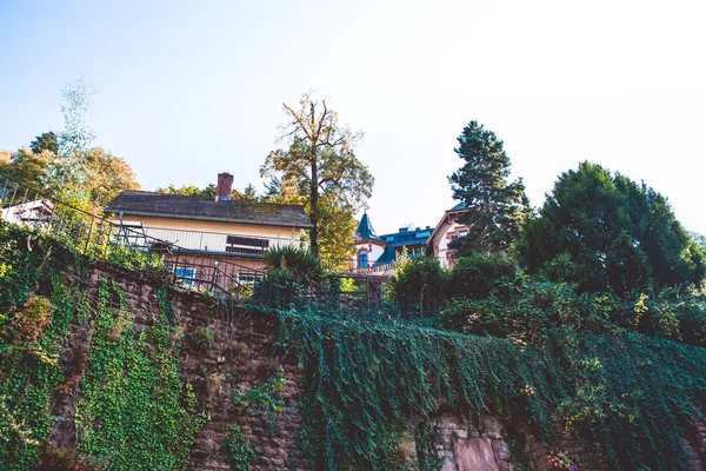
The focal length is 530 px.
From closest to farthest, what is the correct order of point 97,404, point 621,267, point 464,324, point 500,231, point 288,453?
point 97,404
point 288,453
point 464,324
point 621,267
point 500,231

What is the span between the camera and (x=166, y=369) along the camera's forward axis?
27.4 ft

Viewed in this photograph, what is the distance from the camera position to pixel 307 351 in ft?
31.7

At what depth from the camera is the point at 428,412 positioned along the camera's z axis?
1022 cm

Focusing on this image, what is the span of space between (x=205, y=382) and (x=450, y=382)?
4.90 meters

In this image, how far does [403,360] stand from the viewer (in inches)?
407

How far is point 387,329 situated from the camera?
10.6 m

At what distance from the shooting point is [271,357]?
948cm

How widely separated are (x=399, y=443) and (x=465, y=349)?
2.70 meters

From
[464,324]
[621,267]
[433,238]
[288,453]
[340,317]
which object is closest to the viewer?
[288,453]

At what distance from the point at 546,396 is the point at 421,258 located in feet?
17.0

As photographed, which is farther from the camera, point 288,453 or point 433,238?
point 433,238

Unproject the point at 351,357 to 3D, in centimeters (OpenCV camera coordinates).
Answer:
(-3, 226, 980)

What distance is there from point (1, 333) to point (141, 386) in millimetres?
2013

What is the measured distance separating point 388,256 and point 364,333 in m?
32.8

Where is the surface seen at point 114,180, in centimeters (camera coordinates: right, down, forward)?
(-1465, -336, 3250)

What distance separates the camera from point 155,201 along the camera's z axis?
24641 millimetres

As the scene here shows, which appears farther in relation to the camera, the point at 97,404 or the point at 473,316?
the point at 473,316

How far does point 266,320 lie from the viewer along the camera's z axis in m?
9.79

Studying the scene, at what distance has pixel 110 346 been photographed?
7.83 m

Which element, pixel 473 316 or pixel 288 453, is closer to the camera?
pixel 288 453

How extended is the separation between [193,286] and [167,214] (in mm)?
13938

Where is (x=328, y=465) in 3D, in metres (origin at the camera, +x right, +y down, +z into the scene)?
(-0.39, 3.73, 8.58)
